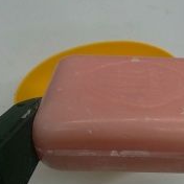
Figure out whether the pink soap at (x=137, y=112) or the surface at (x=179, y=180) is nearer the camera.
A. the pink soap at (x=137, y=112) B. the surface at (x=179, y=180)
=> A
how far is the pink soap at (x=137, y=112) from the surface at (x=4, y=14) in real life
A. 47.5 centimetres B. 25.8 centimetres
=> B
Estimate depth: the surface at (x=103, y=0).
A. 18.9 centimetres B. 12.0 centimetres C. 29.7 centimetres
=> C
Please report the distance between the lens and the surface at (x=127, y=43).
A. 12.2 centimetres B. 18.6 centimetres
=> B
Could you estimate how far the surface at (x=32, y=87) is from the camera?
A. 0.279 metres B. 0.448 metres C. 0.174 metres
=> C
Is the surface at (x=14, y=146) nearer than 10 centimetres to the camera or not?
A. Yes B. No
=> A
